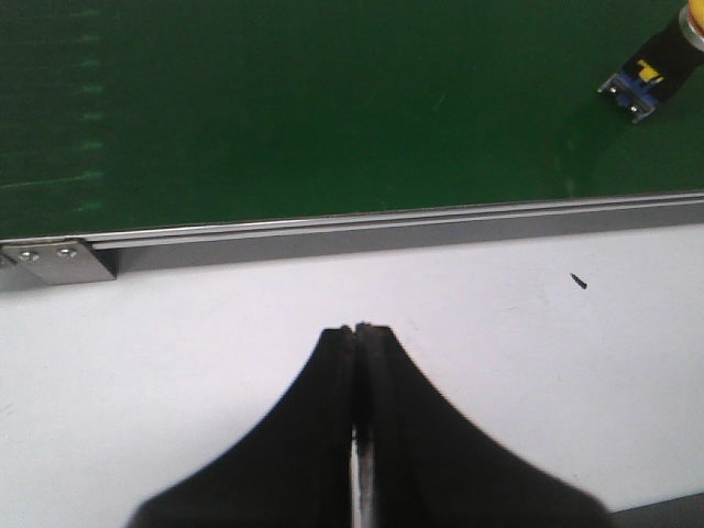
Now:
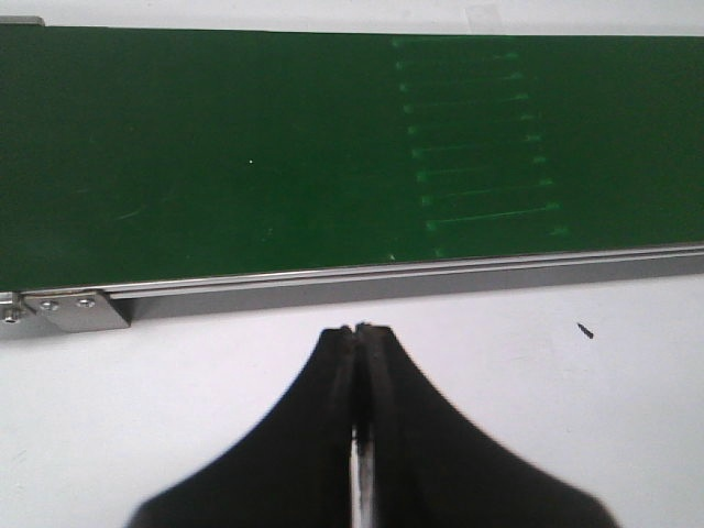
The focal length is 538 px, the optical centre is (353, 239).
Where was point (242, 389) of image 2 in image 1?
[233, 341]
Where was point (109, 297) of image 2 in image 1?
[91, 247]
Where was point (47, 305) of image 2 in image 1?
[27, 255]
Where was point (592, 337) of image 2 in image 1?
[585, 287]
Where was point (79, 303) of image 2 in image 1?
[60, 252]
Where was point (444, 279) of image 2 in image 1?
[439, 229]
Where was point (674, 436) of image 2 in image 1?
[665, 383]
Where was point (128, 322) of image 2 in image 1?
[112, 273]
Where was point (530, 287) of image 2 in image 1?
[526, 237]
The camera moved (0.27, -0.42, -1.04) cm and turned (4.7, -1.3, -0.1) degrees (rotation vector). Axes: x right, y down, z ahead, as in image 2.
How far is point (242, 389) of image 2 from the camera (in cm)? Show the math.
In image 1: (233, 341)
Lens distortion: small
With the camera's turn undone = (233, 341) rotated by (-4.7, 1.3, 0.1) degrees = (243, 387)
Disparity in y = 387 - 389 = -2 px, too small to triangulate
Depth by eye ≈ 30.7 cm
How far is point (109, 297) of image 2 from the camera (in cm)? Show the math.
In image 1: (91, 247)
Lens distortion: small
With the camera's turn undone = (91, 247) rotated by (-4.7, 1.3, 0.1) degrees = (105, 291)
Disparity in y = 291 - 297 = -6 px, too small to triangulate
Depth by eye ≈ 26.1 cm
